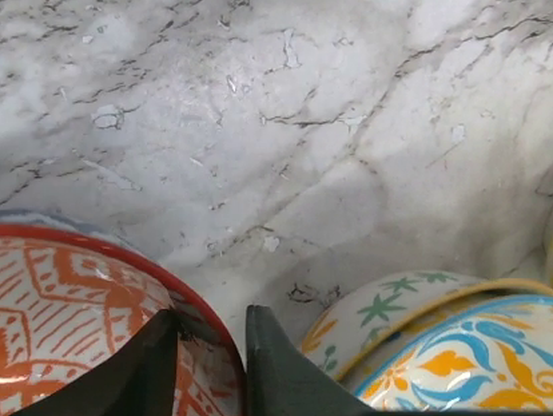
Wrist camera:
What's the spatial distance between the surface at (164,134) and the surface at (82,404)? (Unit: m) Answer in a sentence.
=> The real-world distance between the surface at (164,134) and the surface at (82,404) is approximately 0.098 m.
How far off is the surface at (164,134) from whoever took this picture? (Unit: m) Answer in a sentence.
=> Along the camera's viewing axis, the surface at (164,134) is 0.158 m out.
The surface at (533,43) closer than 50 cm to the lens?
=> Yes
